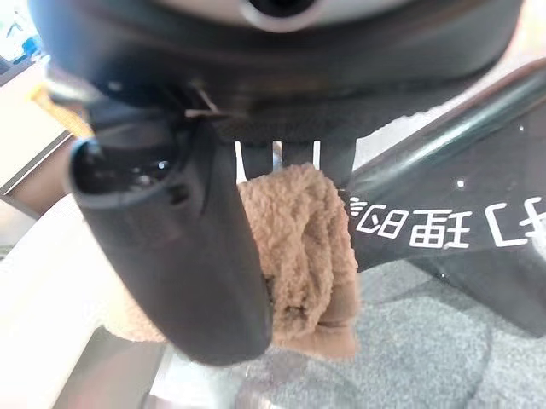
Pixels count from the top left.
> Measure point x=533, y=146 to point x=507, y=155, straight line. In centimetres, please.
distance from point x=533, y=146 to point x=507, y=155 is roughly 1.3 cm
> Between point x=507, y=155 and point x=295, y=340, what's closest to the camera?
Between point x=507, y=155 and point x=295, y=340, the one closer to the camera is point x=295, y=340.
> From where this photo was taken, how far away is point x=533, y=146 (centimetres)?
Point x=533, y=146 is at a depth of 13.9 cm.
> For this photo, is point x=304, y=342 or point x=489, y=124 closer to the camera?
Of point x=304, y=342 and point x=489, y=124, the lower depth value goes to point x=304, y=342.
